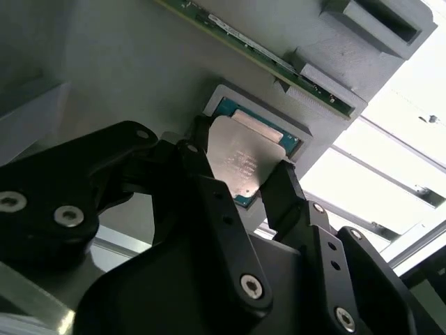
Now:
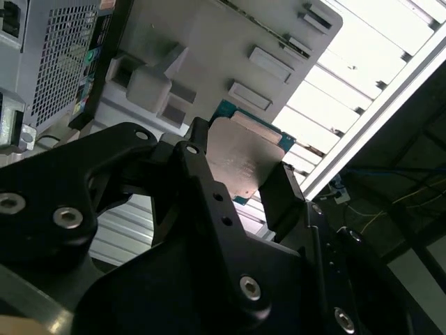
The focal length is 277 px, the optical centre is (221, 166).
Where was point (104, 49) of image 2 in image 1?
out of view
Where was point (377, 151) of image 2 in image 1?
hidden
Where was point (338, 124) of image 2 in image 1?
[389, 221]
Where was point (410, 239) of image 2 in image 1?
[429, 276]
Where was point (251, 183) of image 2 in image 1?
moved
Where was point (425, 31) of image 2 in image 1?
out of view
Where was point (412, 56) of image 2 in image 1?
out of view
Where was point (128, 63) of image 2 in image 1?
out of view
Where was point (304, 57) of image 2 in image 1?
[337, 111]
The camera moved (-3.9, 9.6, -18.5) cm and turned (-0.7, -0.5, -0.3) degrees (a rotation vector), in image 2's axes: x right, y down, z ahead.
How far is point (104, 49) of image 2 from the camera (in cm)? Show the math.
In image 1: out of view, so can't triangulate
Estimated depth ≈ 32.3 cm
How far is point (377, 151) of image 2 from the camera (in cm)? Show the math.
In image 1: hidden, so can't triangulate
Estimated depth ≈ 127.8 cm
